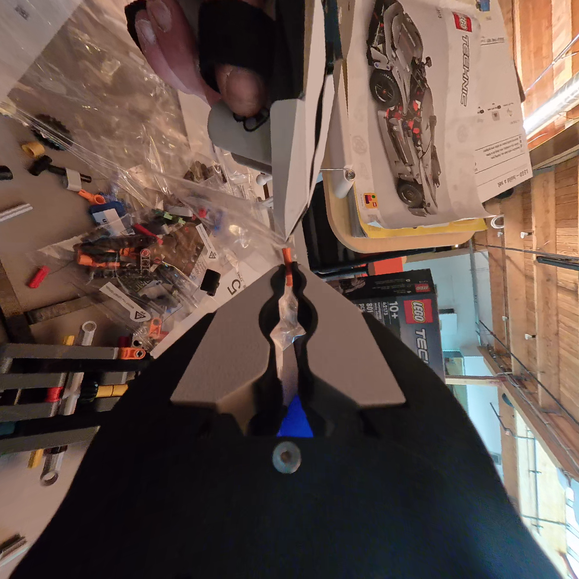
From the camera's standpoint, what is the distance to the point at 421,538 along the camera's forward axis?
0.040 meters

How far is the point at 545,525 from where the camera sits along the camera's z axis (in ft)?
14.894

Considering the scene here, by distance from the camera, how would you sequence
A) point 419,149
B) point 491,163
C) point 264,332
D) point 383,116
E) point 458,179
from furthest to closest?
point 491,163
point 458,179
point 419,149
point 383,116
point 264,332

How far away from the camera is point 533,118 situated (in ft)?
9.930

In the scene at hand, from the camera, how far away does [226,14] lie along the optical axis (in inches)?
3.85

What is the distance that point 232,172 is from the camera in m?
0.333

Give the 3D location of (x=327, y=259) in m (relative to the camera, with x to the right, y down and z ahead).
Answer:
(0.206, -0.164, 1.324)

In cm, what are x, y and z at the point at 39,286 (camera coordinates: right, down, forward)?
(-16.1, -0.2, 15.6)

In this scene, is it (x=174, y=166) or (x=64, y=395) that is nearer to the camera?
(x=64, y=395)

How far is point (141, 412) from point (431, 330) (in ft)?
1.408

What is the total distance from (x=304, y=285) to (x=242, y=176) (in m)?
0.285

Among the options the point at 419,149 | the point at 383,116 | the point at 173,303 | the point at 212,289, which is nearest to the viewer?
the point at 173,303

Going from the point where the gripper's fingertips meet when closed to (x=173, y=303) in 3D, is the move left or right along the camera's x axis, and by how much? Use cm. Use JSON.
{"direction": "left", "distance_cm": 10.0}

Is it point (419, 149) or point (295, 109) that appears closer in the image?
point (295, 109)

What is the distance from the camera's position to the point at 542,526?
457.8 centimetres

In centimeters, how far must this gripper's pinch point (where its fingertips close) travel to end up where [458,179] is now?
29.0

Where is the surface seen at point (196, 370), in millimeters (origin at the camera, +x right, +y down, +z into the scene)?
(-27, 24, 71)

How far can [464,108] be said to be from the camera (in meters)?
0.299

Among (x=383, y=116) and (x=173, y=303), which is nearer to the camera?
(x=173, y=303)

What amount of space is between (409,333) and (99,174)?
44.5 centimetres

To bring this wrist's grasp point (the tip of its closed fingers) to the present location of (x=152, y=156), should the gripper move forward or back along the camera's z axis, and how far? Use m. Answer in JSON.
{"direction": "forward", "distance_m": 0.073}

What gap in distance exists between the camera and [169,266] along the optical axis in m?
0.213

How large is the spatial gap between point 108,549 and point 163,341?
0.169 meters

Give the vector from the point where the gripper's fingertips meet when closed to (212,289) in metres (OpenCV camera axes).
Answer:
(-0.074, 0.015, 0.080)

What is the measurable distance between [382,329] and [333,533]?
6.0 cm

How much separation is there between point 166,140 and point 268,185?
24.9 centimetres

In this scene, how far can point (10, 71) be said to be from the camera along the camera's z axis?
0.496ft
